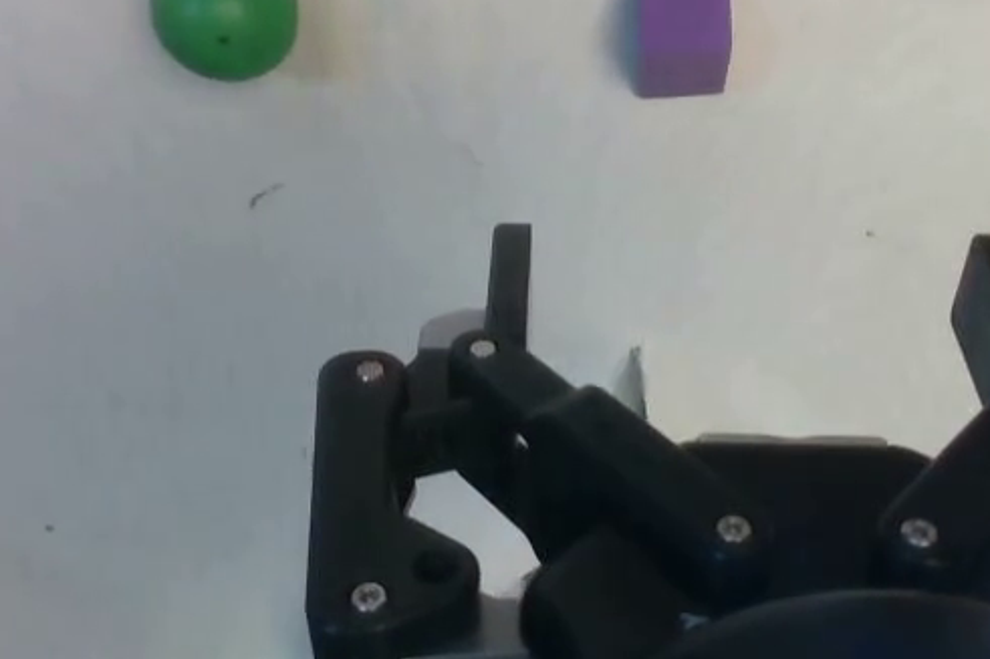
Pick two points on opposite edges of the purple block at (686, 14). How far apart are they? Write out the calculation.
True size ≈ 2.8 cm
Endpoints: (639, 16), (731, 14)
Size in pixels = √((731 - 639)² + (16 - 14)²) = 92 px
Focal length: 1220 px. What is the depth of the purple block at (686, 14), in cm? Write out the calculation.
Depth = focal length × true size / size in pixels = 1220 × 2.8 / 92 = 37.1 cm
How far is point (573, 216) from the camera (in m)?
0.451
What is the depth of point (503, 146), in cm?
43.3
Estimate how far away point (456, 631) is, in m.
0.146
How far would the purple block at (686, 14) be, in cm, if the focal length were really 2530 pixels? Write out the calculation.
Depth = focal length × true size / size in pixels = 2530 × 2.8 / 92 = 77.0 cm
